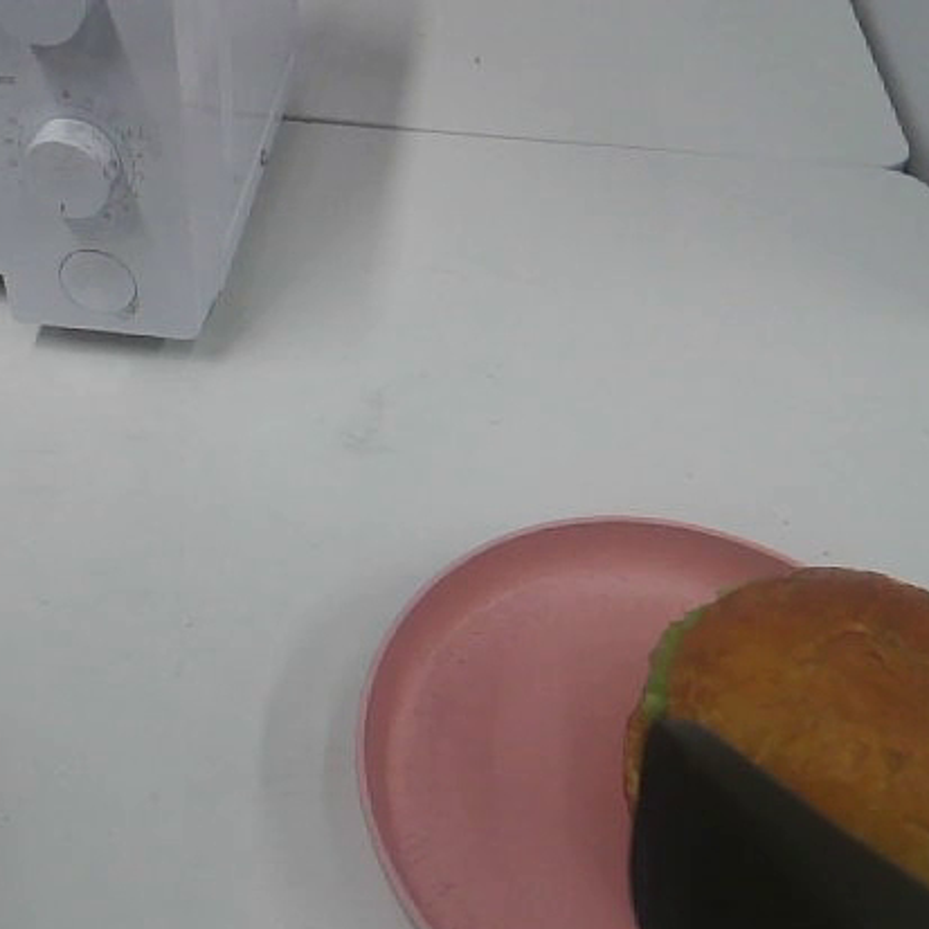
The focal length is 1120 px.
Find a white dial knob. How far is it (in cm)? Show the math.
Pixel: (70, 158)
Opposite edges: (47, 208), (96, 126)
Size in the image = √((96 - 47)² + (208 - 126)²) = 96 px
Real size ≈ 3.9 cm
Depth = focal length × real size / size in the image = 1120 × 3.9 / 96 = 45.5 cm
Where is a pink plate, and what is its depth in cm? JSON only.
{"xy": [507, 680], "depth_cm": 40.6}
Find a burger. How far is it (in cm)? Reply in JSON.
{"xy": [846, 680], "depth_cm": 30.4}
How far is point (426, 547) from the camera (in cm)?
46.2
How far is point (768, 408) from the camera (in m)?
0.520
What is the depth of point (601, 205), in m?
0.631
